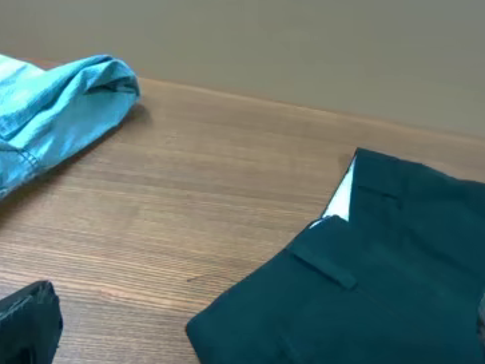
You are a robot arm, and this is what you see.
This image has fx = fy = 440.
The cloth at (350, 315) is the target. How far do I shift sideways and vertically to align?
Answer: Right by 56 mm; down by 172 mm.
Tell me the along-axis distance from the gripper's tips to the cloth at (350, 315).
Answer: Roughly 157 mm.
